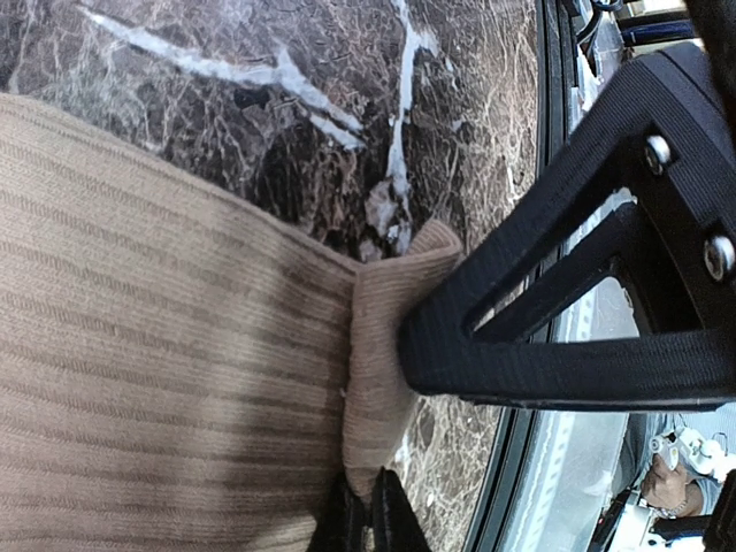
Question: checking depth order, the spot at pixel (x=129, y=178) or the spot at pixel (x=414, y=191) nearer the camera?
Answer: spot at pixel (x=129, y=178)

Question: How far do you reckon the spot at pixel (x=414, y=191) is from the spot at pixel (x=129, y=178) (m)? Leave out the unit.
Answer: 0.078

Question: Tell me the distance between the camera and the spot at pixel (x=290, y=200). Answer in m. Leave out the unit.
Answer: 0.084

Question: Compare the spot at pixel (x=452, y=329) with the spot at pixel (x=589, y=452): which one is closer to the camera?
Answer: spot at pixel (x=452, y=329)

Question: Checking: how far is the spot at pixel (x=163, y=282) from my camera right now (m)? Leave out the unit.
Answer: 0.066

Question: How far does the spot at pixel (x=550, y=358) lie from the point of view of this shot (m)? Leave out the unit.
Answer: 0.065

